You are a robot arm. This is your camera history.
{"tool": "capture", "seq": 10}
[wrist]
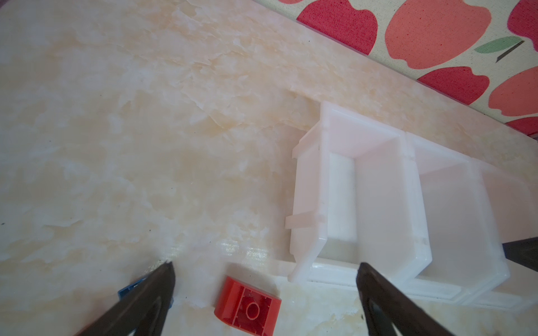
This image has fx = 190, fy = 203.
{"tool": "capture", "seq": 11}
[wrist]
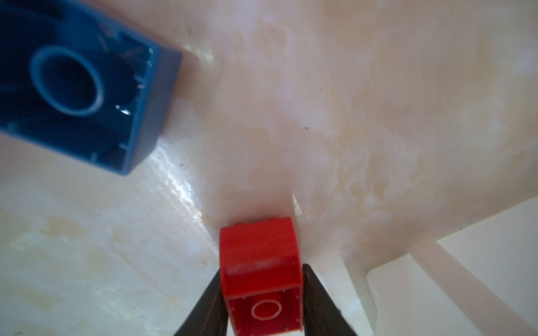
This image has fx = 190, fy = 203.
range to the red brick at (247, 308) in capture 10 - 0.182 m
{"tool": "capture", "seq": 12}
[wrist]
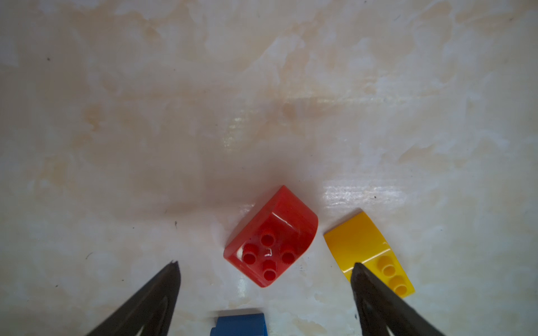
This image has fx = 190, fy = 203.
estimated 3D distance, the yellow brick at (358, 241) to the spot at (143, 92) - 0.156 m
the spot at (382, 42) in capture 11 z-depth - 0.065 m
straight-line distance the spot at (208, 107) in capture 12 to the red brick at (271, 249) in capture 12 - 0.088 m
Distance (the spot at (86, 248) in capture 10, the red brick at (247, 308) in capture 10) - 0.160 m
